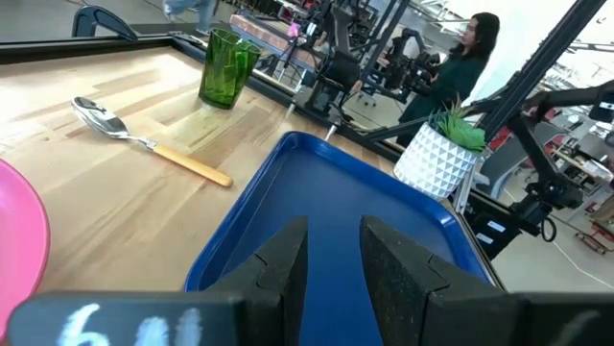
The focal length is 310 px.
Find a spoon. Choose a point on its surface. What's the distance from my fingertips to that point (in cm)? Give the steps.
Where the fingertips would meet: at (338, 230), depth ≈ 11.0 cm
Spoon: at (97, 116), depth ≈ 33.8 cm
Ahead = object depth − fingertip depth = 33.8 − 11.0 = 22.8 cm
Right of the fingertips ≈ -24.3 cm
Down from the fingertips ≈ -8.3 cm
Total distance = √(ahead² + right² + down²) = √(22.8² + (-24.3)² + (-8.3)²) = 34.3 cm
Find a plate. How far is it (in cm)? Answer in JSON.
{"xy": [24, 225], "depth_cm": 19.2}
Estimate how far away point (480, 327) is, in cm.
4.5
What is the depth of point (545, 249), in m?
3.307
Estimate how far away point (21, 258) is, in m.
0.182
